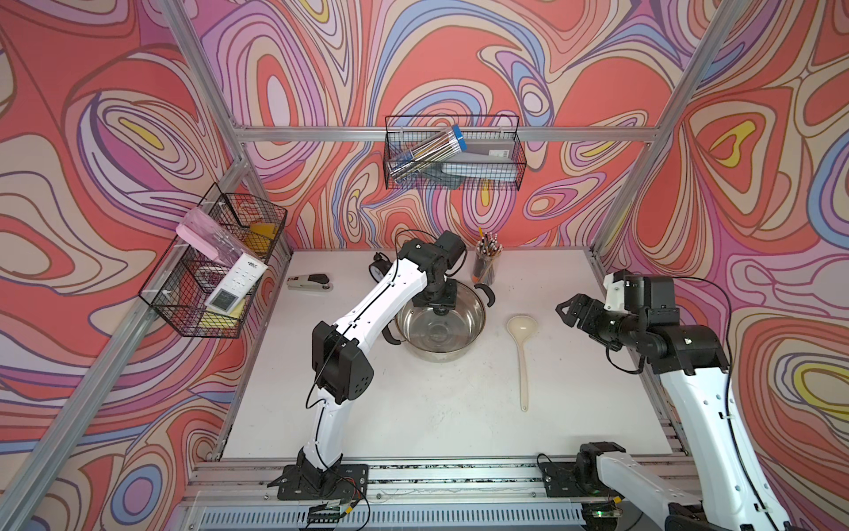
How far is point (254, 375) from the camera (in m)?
0.930
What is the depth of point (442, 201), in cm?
111.1
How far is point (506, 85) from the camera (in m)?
0.850
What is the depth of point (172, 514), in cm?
70.5
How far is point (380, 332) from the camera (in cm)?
55.2
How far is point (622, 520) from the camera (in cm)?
70.4
